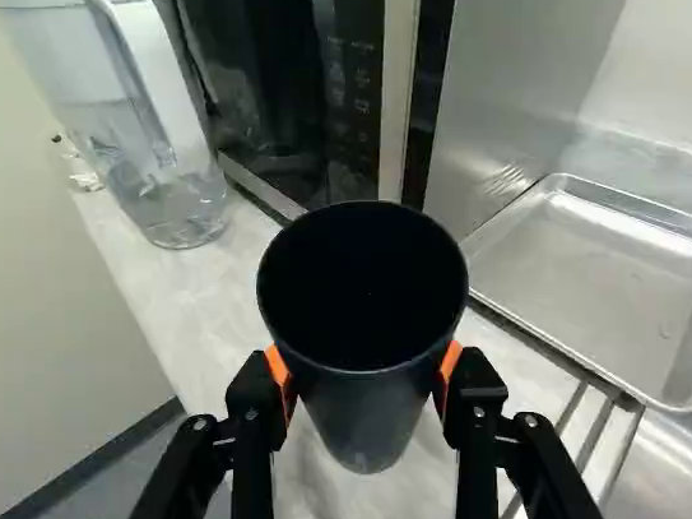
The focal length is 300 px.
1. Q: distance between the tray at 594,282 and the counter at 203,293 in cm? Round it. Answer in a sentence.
The direct distance between the tray at 594,282 and the counter at 203,293 works out to 44 cm.
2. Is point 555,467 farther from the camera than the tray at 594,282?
no
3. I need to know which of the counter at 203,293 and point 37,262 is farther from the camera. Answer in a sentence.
Of the pair the counter at 203,293 and point 37,262, the one farther out is point 37,262.
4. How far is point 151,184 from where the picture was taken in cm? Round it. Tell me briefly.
Looking through the camera, point 151,184 is about 35 cm away.
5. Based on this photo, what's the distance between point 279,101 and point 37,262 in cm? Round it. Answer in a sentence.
Taking depth into account, point 279,101 and point 37,262 are 69 cm apart.
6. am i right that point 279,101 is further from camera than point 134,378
no
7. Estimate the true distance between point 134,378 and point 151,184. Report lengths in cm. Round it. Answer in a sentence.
Measured in 3D, the distance from point 134,378 to point 151,184 is 84 cm.
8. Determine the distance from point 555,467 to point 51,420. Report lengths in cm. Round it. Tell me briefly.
Between point 555,467 and point 51,420, the distance is 121 cm.
